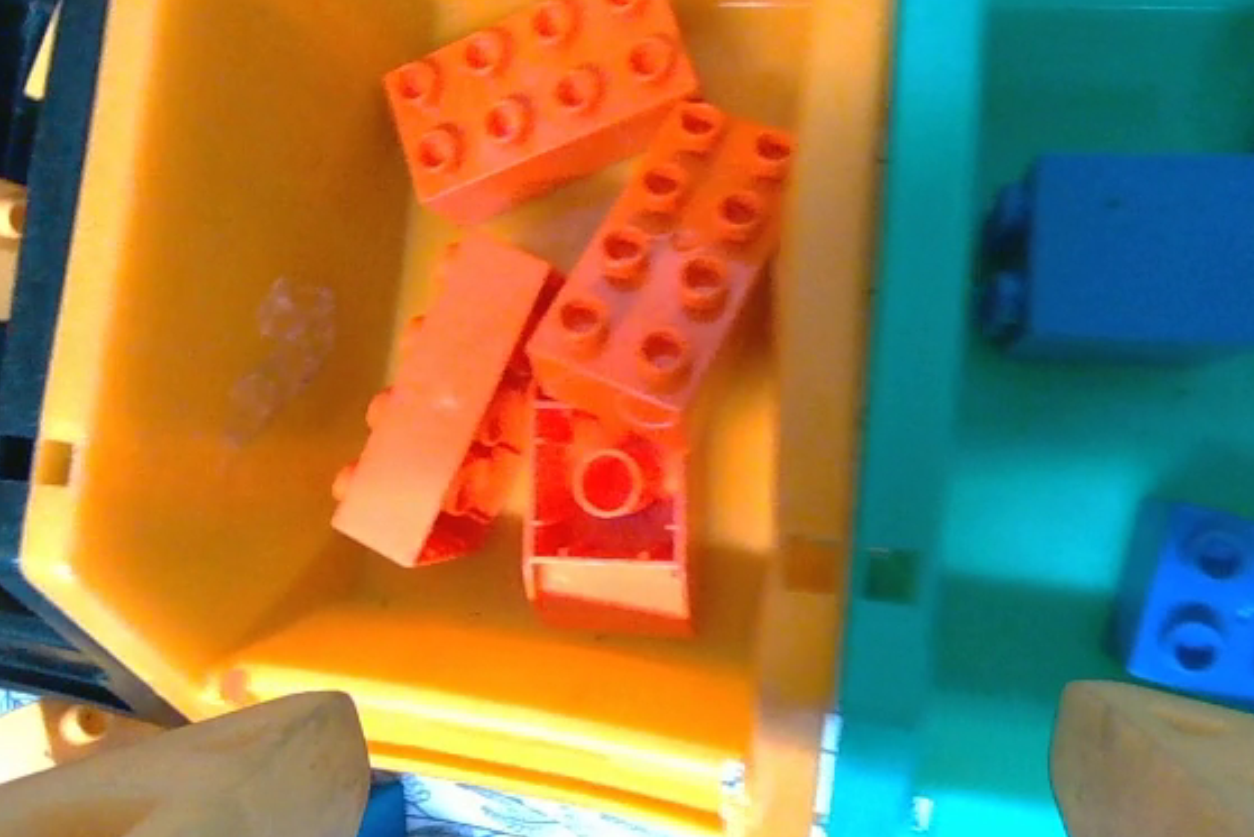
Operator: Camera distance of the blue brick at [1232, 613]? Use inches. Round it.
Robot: Roughly 6 in.
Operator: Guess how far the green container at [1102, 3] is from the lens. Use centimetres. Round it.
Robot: 18 cm.
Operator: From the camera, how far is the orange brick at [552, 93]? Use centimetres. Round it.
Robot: I'd say 18 cm.
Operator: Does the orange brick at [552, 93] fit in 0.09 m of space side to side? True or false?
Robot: True
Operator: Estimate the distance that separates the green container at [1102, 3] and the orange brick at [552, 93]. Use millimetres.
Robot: Roughly 113 mm in a straight line.
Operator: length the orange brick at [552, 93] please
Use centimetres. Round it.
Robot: Around 6 cm, longest side.
